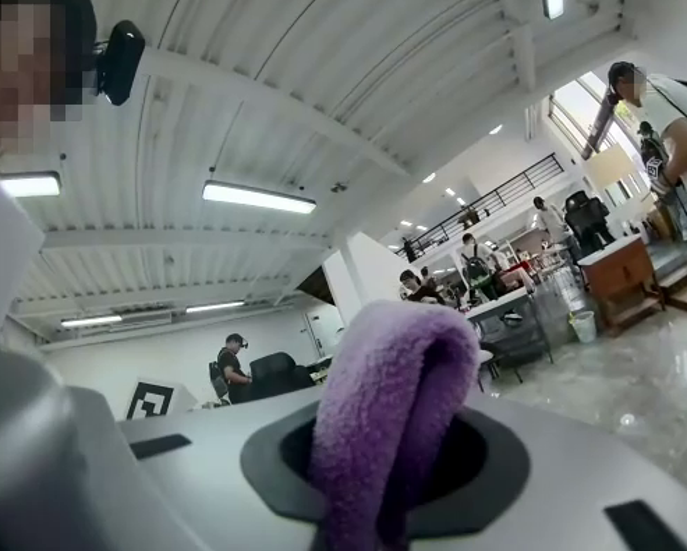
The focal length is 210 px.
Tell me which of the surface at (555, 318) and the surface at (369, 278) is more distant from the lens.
The surface at (369, 278)
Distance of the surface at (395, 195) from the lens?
9.6 ft
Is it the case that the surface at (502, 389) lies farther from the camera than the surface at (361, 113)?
Nope
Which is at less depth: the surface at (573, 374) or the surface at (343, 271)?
The surface at (573, 374)
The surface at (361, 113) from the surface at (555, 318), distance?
9.8 ft
